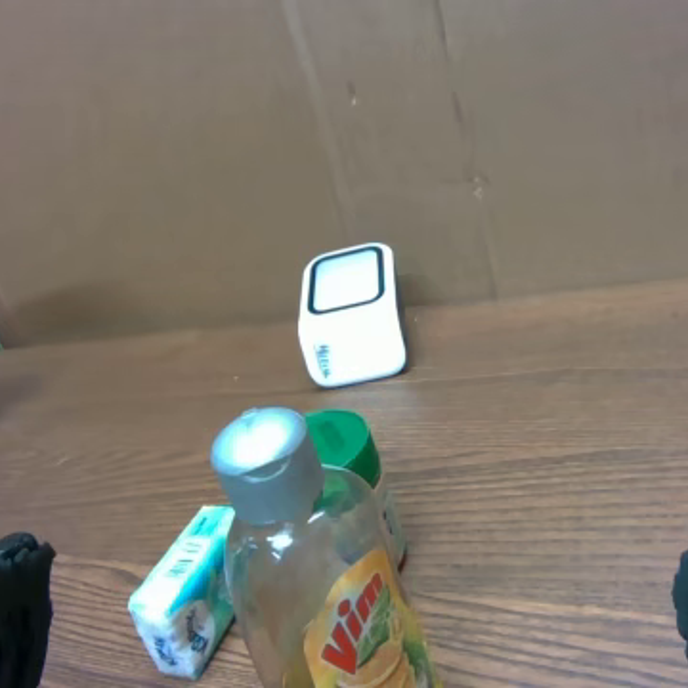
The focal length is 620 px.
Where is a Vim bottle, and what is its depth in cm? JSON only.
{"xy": [320, 557], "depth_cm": 19.0}
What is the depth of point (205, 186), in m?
0.706
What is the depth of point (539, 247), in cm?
60.4
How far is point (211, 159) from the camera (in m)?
0.684
